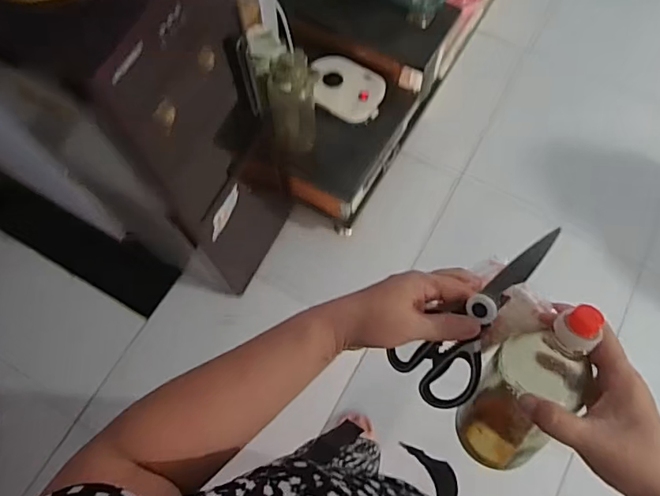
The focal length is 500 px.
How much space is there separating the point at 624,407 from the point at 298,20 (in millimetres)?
1371

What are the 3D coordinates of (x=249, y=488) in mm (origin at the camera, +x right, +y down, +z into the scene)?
(-52, 153, 316)

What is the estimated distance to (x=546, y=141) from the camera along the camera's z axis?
5.260 ft

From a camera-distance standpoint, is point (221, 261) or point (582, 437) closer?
point (582, 437)

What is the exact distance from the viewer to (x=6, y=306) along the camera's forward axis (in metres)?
1.56

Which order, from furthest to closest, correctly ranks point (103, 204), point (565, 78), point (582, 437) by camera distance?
point (565, 78)
point (103, 204)
point (582, 437)

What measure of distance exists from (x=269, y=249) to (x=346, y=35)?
0.67 metres

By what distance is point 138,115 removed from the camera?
0.70 meters

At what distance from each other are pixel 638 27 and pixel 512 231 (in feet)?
3.53

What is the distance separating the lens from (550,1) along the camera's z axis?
1886mm

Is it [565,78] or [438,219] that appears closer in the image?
[438,219]

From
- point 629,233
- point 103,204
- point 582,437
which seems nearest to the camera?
point 582,437

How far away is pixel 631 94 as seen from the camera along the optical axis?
1841 mm

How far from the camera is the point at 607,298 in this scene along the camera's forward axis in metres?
1.46

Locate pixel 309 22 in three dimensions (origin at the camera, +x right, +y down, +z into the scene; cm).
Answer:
(-5.8, -65.3, 143.8)

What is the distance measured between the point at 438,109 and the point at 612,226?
0.64 metres

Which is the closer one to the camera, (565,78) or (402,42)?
(402,42)

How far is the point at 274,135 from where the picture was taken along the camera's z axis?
120.0cm

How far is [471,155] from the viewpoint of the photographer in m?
1.63

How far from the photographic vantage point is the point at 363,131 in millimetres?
1433

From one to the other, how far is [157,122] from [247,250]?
0.71 meters

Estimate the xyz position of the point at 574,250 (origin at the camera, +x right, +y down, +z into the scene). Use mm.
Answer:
(743, 8, 1510)

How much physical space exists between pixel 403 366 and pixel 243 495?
19.6 cm
